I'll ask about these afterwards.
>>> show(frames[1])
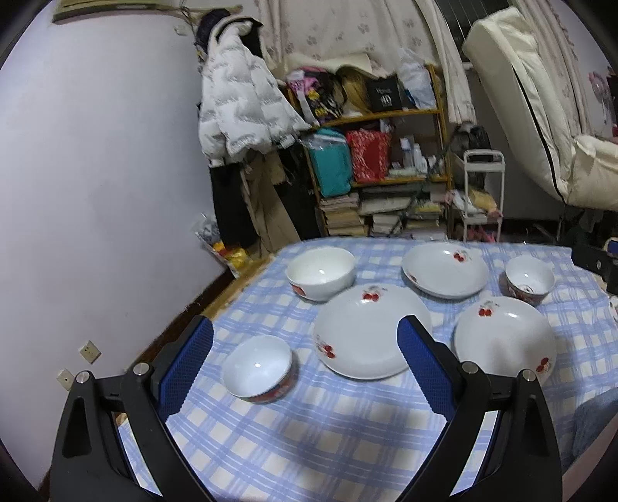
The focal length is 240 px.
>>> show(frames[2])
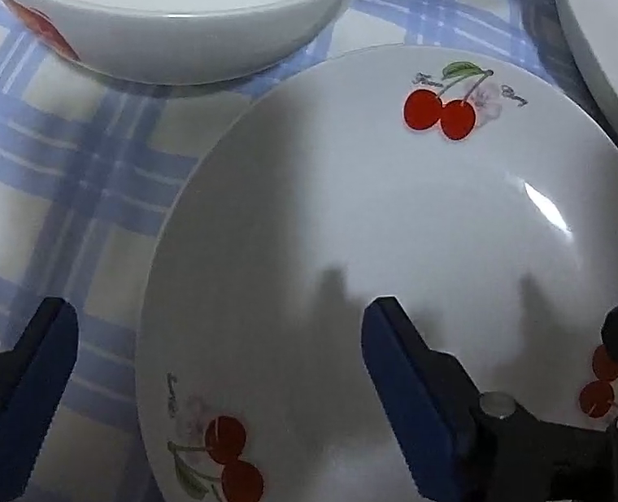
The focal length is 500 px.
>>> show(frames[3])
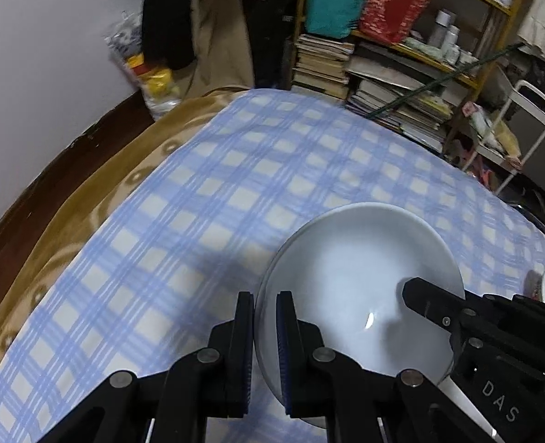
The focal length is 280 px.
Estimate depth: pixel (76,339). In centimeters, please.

Looks like 22.8cm.

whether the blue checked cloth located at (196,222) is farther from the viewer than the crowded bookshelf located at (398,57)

No

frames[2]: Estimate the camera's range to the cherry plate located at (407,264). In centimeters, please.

Looks like 16.5cm.

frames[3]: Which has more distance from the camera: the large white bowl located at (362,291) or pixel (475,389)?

Looks like the large white bowl located at (362,291).

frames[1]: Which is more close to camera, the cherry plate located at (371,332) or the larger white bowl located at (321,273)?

I'd say the cherry plate.

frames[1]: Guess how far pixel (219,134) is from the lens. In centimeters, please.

Somewhere near 82.8cm.

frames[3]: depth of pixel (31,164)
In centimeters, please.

That's 71.7cm.

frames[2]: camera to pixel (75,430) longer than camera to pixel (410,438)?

Yes

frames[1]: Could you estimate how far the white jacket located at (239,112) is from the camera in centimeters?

Around 76.5cm.

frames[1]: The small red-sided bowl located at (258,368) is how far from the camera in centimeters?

The small red-sided bowl located at (258,368) sits about 35.1cm away.

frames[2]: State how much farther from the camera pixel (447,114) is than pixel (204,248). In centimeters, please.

It's 3.5cm deeper.

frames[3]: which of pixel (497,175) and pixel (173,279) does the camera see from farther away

Pixel (497,175) is further.

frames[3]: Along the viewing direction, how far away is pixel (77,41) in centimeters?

Around 63.3cm.

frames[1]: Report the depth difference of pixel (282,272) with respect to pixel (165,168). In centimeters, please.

Around -43.5cm, I think.

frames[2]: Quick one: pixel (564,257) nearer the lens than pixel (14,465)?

No

